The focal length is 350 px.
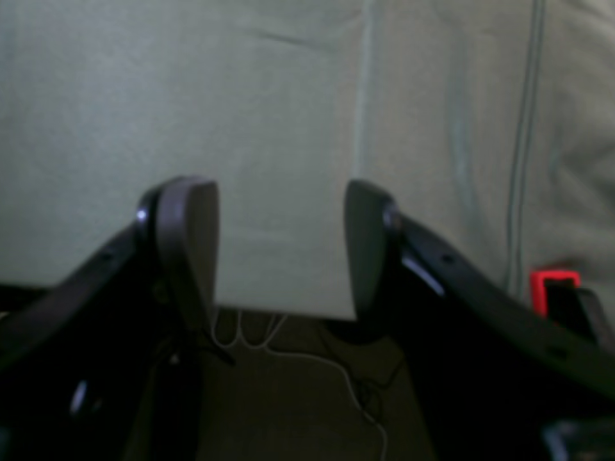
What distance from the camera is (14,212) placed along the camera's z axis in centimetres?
19.2

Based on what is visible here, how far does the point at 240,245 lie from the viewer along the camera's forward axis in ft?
0.707

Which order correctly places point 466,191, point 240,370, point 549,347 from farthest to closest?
point 240,370, point 466,191, point 549,347

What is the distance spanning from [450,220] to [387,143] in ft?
0.219

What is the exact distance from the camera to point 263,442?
2.878 feet

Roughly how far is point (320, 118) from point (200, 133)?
0.261 ft

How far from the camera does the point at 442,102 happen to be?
253mm

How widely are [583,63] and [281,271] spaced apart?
275 millimetres

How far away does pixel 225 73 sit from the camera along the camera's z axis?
22.6 cm

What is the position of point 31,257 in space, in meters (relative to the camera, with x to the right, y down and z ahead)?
(-0.160, 0.016, 0.191)

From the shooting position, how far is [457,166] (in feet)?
0.818

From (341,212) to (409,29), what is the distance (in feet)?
0.465

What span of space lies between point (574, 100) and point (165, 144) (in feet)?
0.963

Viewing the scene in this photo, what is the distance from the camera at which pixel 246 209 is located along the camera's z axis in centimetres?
21.9

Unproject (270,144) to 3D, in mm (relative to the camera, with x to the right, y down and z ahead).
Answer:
(-24, -56, 227)

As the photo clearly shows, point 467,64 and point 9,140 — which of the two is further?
point 467,64

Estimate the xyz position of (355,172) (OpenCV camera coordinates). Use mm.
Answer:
(31, -38, 235)

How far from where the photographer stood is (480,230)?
0.808 feet

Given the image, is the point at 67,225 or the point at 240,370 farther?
the point at 240,370

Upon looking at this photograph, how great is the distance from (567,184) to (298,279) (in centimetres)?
20.4

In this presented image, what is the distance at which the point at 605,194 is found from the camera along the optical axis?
0.876 feet

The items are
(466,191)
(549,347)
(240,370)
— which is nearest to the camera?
(549,347)

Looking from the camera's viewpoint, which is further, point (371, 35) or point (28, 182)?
point (371, 35)
